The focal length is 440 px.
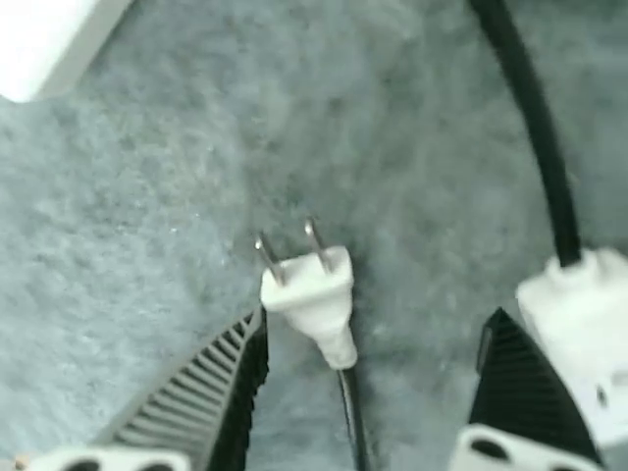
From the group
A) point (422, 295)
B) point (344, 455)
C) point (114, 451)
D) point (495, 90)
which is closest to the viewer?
point (114, 451)

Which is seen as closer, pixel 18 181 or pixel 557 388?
pixel 557 388

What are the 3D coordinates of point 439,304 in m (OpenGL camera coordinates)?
(0.035, -0.019, -0.124)

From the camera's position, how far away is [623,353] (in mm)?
107

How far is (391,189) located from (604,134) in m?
0.05

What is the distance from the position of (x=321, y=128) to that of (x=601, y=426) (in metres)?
0.10

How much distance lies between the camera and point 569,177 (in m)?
0.10

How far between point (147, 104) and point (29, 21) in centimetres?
2.9

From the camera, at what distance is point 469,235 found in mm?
112

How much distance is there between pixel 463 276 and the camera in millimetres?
118

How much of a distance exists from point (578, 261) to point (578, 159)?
0.088ft

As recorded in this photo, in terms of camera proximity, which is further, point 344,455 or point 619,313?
point 344,455

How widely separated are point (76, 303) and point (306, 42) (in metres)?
0.10

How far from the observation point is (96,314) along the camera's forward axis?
0.13m

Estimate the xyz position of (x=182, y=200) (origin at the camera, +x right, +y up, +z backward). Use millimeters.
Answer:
(-33, 9, -112)

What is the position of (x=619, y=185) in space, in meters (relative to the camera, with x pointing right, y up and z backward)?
(0.072, 0.012, -0.103)

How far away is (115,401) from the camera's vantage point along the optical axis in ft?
0.50

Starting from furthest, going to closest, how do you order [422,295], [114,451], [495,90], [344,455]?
[344,455], [422,295], [495,90], [114,451]

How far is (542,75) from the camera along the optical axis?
0.09 meters

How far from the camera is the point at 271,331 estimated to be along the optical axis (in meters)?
0.13

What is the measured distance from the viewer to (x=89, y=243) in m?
0.12

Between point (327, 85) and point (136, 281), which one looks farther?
point (136, 281)

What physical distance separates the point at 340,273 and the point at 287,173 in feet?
0.10
